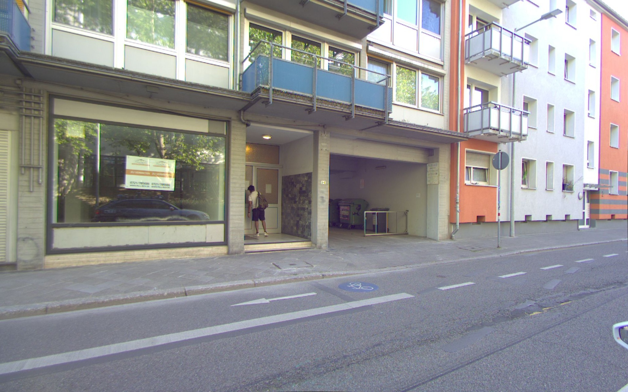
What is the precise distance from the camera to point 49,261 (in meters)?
6.41

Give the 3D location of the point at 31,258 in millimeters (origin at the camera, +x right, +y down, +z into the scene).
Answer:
(-5517, 1128, 6240)

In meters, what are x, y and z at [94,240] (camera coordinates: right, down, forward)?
(-4.71, 0.86, 6.83)

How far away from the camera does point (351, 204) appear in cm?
1526

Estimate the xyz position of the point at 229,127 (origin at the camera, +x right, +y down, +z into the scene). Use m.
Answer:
(-2.20, -1.72, 8.15)

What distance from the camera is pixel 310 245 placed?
372 inches

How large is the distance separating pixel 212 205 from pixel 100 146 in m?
7.38

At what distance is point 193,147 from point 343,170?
27.9 ft

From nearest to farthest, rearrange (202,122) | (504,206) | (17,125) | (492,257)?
(17,125)
(202,122)
(492,257)
(504,206)

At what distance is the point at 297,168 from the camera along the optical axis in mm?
10388

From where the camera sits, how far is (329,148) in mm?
10281

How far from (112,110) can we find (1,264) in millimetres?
3509

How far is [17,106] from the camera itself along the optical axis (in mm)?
6093

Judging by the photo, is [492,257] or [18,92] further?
[492,257]

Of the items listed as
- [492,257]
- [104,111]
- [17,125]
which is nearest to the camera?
[17,125]

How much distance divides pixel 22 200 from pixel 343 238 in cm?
820

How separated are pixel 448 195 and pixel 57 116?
11963mm

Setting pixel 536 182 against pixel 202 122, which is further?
pixel 536 182

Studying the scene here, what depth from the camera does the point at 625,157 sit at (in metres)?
21.0

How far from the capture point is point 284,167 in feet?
37.3

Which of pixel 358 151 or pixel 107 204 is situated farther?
pixel 107 204

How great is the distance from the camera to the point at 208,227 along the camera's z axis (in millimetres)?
8013

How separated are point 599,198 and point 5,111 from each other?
26.0m
